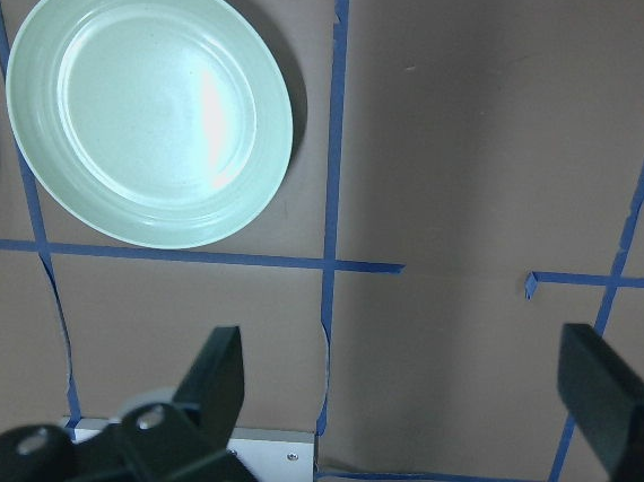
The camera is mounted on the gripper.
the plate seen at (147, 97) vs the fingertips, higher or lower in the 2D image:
higher
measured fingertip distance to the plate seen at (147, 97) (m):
0.299
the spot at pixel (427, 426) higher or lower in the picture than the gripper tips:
lower
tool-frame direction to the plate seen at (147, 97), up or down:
up
